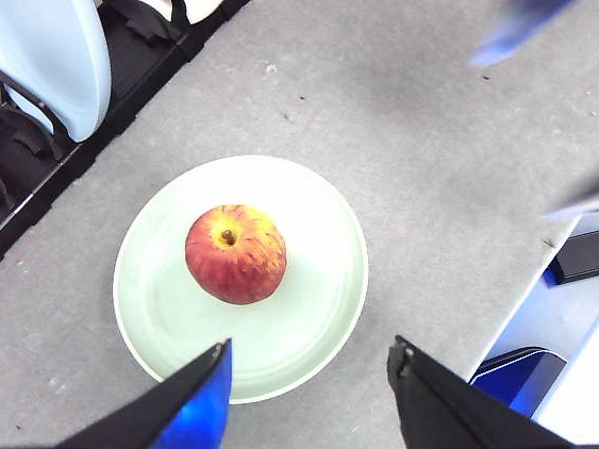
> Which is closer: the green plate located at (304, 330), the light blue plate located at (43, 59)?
green plate
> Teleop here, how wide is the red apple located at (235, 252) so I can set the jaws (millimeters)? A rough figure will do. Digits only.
68
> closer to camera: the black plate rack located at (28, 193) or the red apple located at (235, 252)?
red apple
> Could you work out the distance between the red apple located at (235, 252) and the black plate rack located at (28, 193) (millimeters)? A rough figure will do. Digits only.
245
